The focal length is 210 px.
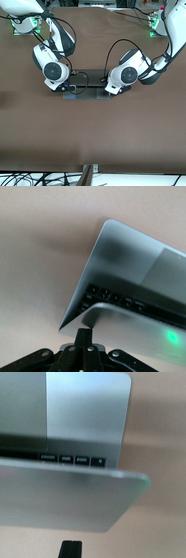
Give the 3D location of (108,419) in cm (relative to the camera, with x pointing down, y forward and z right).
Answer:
(-4.8, 22.5, 1.6)

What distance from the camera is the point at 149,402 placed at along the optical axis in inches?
8.97

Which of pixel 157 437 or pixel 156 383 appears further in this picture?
pixel 157 437

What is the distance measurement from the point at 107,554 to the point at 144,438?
0.201 metres

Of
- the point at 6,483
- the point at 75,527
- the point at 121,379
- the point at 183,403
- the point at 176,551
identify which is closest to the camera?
the point at 6,483

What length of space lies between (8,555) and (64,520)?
5.68 inches

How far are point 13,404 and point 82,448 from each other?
86mm

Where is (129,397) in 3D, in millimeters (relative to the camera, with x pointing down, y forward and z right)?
(-71, 224, 39)

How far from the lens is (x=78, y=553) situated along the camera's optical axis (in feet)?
0.440

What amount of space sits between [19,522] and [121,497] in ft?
0.543

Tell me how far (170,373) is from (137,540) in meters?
0.234

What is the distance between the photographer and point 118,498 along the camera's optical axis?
0.658 feet

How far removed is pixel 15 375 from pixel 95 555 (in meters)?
0.281

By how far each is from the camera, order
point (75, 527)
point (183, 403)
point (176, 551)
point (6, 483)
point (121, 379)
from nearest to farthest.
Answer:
point (6, 483), point (121, 379), point (183, 403), point (75, 527), point (176, 551)

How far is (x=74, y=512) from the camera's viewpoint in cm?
23.7

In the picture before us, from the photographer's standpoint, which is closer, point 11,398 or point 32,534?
point 11,398

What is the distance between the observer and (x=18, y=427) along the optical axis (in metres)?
0.226

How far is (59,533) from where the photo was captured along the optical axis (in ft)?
1.015

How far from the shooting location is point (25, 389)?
21.1 centimetres

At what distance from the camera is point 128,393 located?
214 millimetres

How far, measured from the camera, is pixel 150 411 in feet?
0.760

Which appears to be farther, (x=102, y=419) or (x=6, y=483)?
(x=102, y=419)

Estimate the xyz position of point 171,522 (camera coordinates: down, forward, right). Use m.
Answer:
(0.085, 0.303, 0.116)
